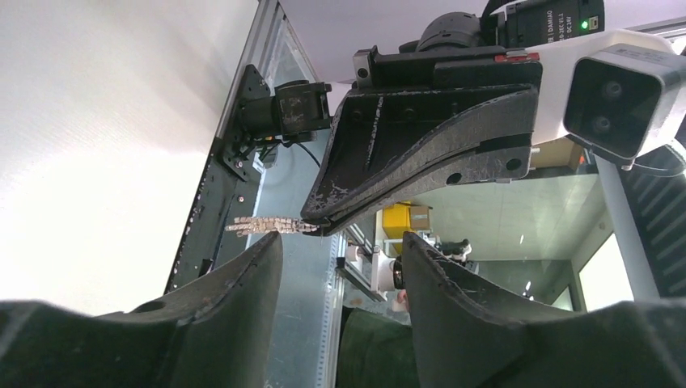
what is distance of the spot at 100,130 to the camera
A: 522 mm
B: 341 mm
B
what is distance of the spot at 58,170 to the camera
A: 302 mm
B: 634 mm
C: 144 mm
A
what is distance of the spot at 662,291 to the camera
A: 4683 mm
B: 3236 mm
B
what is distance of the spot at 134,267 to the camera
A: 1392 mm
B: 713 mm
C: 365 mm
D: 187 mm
C
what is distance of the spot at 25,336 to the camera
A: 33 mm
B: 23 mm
A
